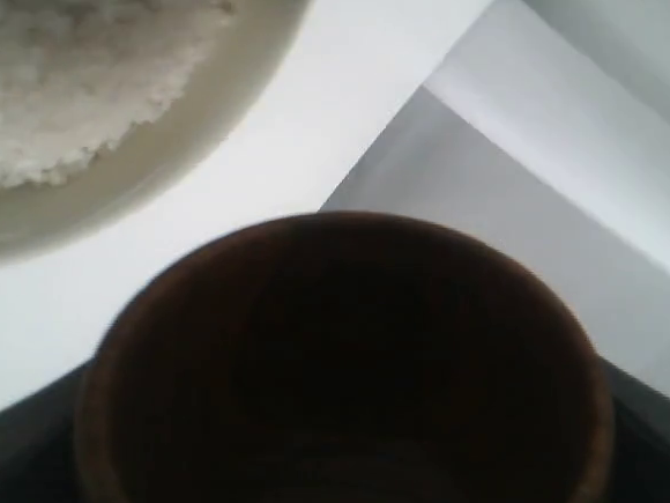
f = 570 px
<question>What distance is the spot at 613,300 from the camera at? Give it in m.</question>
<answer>0.371</answer>
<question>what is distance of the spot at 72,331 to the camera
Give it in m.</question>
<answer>0.276</answer>
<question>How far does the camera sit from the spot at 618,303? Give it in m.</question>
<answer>0.370</answer>
